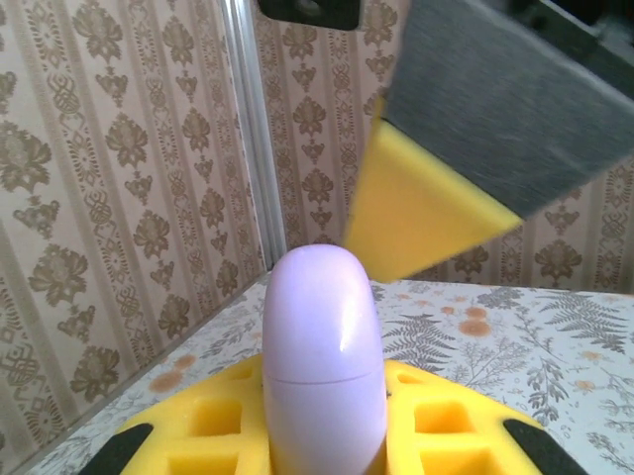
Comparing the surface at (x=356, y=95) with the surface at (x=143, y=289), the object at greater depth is the surface at (x=356, y=95).
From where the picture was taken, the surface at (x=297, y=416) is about 0.054 metres away.
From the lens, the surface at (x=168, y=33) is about 0.579 metres away.
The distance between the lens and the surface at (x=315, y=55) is 0.681 metres.
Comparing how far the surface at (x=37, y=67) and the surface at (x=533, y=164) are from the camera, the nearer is the surface at (x=533, y=164).
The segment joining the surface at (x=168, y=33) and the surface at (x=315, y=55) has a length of 0.244 metres.
